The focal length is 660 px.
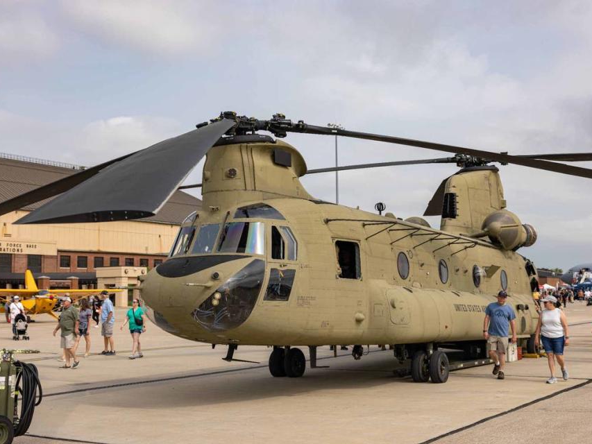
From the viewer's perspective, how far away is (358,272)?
1169 cm

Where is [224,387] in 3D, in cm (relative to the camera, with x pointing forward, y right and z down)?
(1227, -133, 307)

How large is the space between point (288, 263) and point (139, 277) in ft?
7.64

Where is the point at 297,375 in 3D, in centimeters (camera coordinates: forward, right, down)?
(1370, 3, 319)

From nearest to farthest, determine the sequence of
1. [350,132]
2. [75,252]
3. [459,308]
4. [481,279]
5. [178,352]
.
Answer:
[350,132]
[459,308]
[481,279]
[178,352]
[75,252]

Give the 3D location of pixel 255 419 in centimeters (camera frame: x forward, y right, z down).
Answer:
(896, -55, 268)

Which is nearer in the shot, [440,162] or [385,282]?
[385,282]

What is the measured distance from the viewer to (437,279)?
14.4 m

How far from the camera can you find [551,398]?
1031 cm

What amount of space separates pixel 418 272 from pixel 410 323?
2.04 m

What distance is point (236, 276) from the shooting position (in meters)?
9.64

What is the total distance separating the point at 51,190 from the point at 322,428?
212 inches

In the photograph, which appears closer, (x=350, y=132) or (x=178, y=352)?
(x=350, y=132)

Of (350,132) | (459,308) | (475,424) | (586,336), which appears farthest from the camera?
(586,336)

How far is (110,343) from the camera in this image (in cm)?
1957

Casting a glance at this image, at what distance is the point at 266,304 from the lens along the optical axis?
9906 mm

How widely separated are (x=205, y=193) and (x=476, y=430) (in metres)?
5.92

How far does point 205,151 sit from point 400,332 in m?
5.49

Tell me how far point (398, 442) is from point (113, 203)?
404cm

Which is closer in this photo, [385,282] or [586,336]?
[385,282]

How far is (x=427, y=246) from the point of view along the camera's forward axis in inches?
565

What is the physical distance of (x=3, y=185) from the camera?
7233 centimetres

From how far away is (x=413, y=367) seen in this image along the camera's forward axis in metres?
12.6
